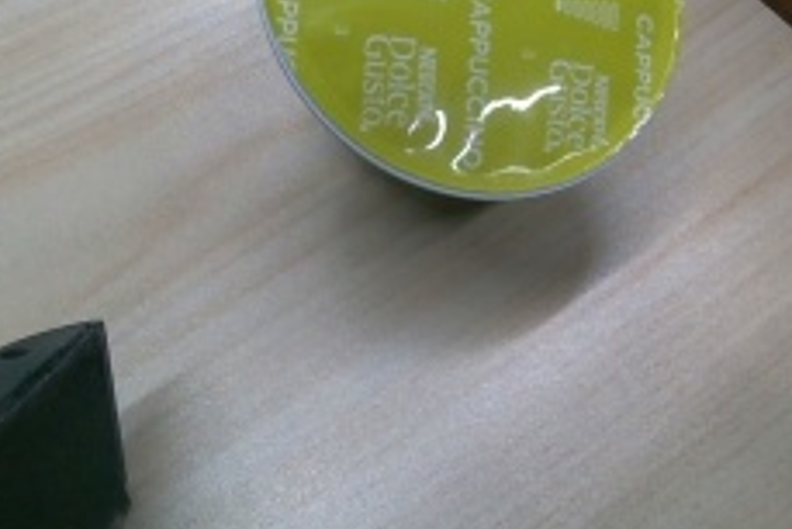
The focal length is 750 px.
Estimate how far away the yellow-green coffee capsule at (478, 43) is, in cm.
9.1
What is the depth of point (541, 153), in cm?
8.9
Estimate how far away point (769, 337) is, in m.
0.110
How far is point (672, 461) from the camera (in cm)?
10.2
